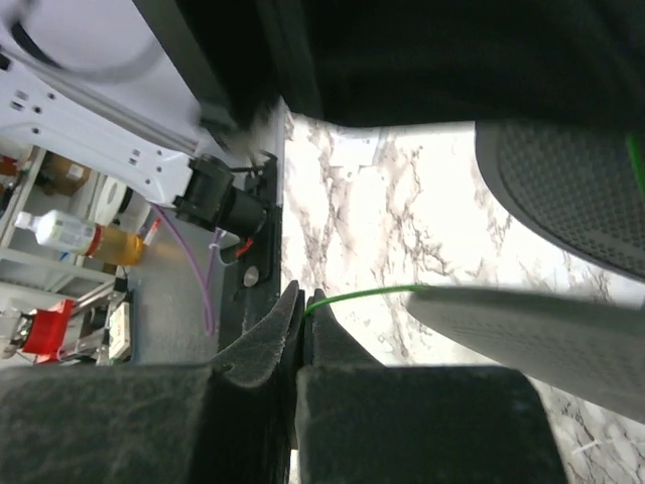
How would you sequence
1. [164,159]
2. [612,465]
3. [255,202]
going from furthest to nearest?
1. [255,202]
2. [164,159]
3. [612,465]

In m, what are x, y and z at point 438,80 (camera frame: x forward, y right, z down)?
(0.090, 0.026, -0.038)

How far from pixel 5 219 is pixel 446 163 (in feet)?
7.039

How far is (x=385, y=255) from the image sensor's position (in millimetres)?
412

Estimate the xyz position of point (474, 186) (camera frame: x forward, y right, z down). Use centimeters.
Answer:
(36.6, 13.8, -5.5)

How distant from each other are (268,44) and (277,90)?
1.4 centimetres

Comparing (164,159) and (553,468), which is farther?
(164,159)

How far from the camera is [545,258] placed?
0.997ft

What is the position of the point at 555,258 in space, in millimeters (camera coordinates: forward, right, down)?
(299, 176, 10)

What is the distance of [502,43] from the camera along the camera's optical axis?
0.263ft

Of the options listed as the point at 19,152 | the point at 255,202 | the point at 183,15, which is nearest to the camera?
the point at 183,15

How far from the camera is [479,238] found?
0.347 metres

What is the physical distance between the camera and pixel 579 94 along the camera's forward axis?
8.7cm

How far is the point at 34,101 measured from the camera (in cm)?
34.6

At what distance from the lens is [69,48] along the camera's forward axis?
635 millimetres

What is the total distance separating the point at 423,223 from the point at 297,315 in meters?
0.301

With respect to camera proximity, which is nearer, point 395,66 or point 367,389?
point 367,389

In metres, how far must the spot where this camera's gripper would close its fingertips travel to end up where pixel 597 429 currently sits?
0.230

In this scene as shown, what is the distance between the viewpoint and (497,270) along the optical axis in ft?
1.072

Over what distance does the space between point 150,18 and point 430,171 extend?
1.196ft

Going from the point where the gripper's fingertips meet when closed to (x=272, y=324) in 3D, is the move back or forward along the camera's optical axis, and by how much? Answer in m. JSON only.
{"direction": "back", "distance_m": 0.045}

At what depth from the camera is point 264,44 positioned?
0.284ft

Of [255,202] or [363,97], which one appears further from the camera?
[255,202]

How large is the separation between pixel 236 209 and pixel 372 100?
0.460 metres

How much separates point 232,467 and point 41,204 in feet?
8.326

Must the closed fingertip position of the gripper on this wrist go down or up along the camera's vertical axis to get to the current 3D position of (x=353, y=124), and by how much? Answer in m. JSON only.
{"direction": "up", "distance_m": 0.051}

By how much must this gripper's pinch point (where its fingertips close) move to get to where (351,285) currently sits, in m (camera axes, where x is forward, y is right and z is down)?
(0.282, 0.034, 0.025)
